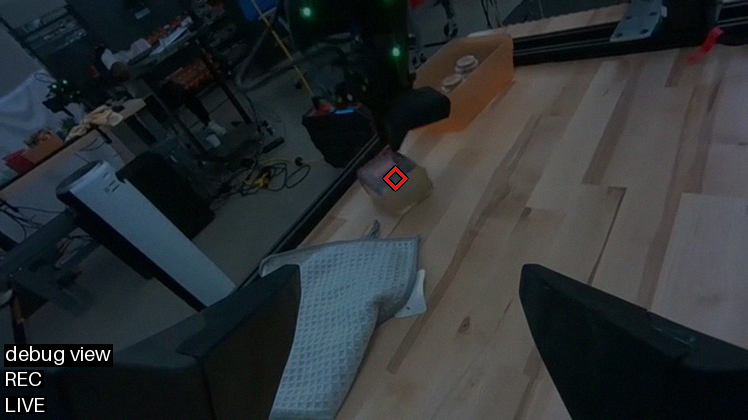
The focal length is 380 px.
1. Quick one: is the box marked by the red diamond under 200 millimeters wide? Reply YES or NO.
YES
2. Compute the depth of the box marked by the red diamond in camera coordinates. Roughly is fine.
approx. 488 millimeters
